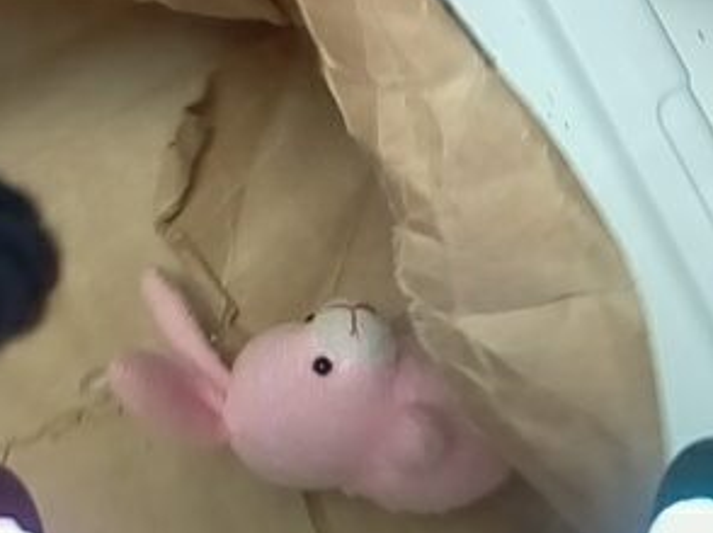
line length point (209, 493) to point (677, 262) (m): 0.135
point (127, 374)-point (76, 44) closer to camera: point (127, 374)
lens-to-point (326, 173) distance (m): 0.197
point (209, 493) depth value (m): 0.195
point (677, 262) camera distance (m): 0.214
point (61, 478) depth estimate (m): 0.189
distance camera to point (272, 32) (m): 0.194
